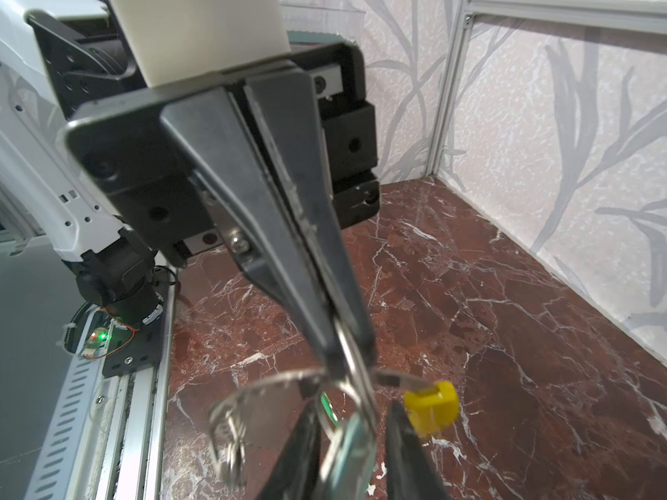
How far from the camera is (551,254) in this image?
58.2 cm

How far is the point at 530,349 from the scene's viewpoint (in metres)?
0.429

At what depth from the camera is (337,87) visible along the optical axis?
0.113 metres

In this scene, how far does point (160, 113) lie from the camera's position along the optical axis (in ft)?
0.281

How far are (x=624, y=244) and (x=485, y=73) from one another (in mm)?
451

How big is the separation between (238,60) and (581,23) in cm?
61.3

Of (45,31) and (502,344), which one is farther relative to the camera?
(502,344)

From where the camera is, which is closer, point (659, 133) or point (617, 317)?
point (659, 133)

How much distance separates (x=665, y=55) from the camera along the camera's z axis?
0.374 metres

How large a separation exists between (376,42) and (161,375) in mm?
747

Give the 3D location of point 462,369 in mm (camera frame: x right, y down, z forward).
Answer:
(194, 168, 408)

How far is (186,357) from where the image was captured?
43.5 cm

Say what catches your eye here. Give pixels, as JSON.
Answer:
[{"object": "thin grey keyring", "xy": [271, 380]}]

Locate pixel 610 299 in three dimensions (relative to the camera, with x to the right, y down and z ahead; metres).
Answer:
(0.514, 0.086, 0.491)

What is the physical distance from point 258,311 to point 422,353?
280mm

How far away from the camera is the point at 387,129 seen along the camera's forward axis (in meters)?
0.786

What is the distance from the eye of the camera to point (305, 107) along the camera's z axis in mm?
84

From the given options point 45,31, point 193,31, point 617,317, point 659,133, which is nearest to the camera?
point 193,31
